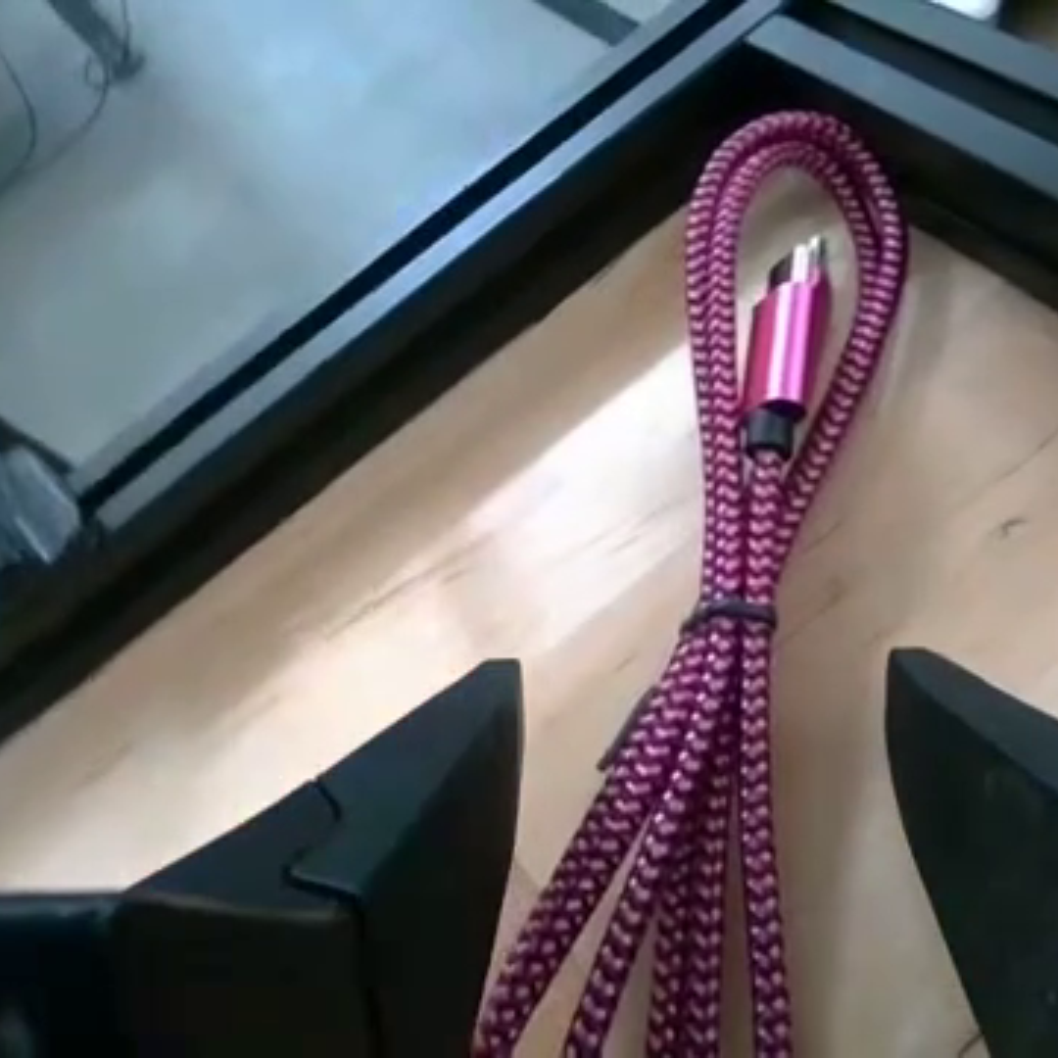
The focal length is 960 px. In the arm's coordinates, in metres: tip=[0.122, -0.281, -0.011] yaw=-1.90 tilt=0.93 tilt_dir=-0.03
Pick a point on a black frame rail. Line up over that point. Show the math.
Black frame rail: pixel (548, 218)
Where the gripper would land: (720, 690)
Gap right in the picture ≈ -0.028 m
Gap up in the picture ≈ 0.089 m
Picture right, in the arm's axes = (cos(yaw), sin(yaw)) = (cos(-1.90), sin(-1.90)) = (-0.323, -0.946)
Picture up, in the arm's axes = (-sin(yaw), cos(yaw)) = (0.946, -0.323)
Move = gap right × picture right + gap up × picture up = -0.028 × (-0.323, -0.946) + 0.089 × (0.946, -0.323) = (0.093, -0.002) m
New position = tip + move = (0.122, -0.281) + (0.093, -0.002) = (0.215, -0.283) m
Length of the move = √(0.093² + (-0.002)²) = 0.093 m
Lined up already (within 0.02 m)? 0.093 ≥ 0.02, so no
